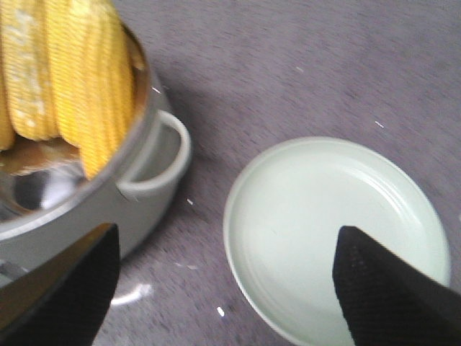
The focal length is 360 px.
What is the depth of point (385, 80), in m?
0.445
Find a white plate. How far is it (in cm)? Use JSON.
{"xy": [306, 187], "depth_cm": 36.6}
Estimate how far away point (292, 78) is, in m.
0.454
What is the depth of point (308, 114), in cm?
42.4
